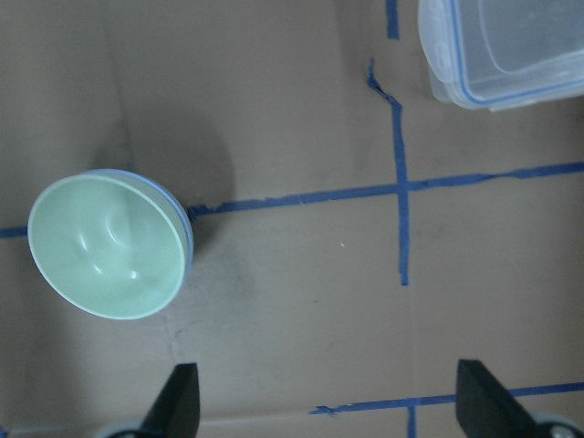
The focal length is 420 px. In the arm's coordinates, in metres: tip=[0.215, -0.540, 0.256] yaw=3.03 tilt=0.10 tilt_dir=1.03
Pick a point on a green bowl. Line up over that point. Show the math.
Green bowl: at (110, 234)
Spot straight below the gripper: (317, 230)
Gap right in the image ≈ -0.203 m
Gap up in the image ≈ -0.001 m
Image right, in the arm's axes = (cos(yaw), sin(yaw)) = (cos(3.03), sin(3.03)) = (-0.994, 0.111)
Image up, in the arm's axes = (-sin(yaw), cos(yaw)) = (-0.111, -0.994)
Move = gap right × image right + gap up × image up = -0.203 × (-0.994, 0.111) + (-0.001) × (-0.111, -0.994) = (0.202, -0.022) m
Target = tip + move = (0.215, -0.540) + (0.202, -0.022) = (0.417, -0.562) m
Length of the move = √(0.202² + (-0.022)²) = 0.203 m
Lined up before the move (within 0.02 m)? 0.203 ≥ 0.02, so no
